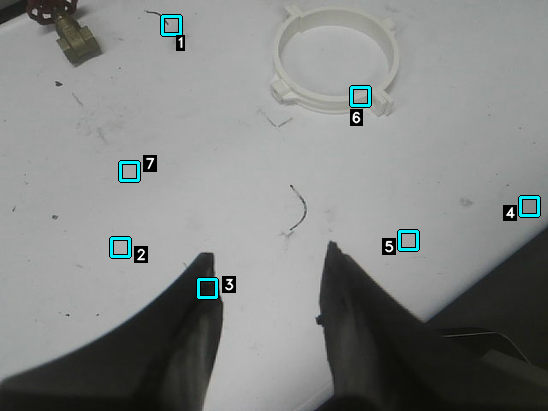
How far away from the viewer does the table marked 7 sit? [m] 0.381 metres
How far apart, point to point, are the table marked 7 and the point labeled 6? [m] 0.221 metres
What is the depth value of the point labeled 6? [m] 0.385 metres
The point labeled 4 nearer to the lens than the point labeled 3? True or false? False
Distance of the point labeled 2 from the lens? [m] 0.351 metres
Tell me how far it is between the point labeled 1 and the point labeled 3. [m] 0.412 metres
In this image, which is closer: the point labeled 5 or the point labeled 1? The point labeled 5
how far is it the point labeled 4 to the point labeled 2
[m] 0.344 metres
